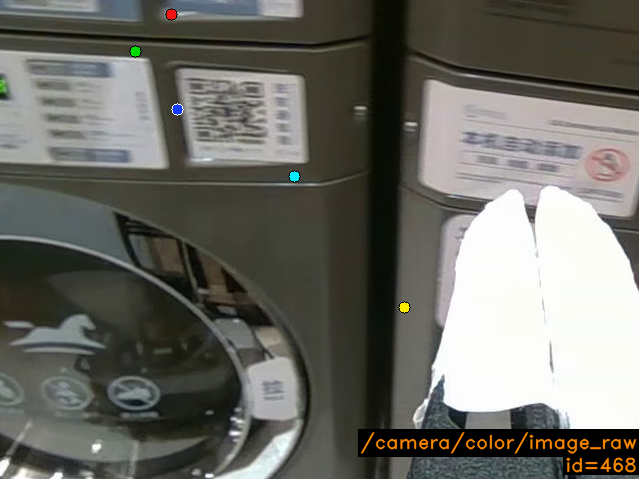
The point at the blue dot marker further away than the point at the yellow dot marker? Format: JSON {"estimate": false}
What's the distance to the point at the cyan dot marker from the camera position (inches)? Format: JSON {"estimate_in": 26.4}
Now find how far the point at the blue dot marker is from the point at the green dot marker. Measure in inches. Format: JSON {"estimate_in": 2.2}
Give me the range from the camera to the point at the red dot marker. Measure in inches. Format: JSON {"estimate_in": 23.1}
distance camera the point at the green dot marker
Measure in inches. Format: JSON {"estimate_in": 23.9}
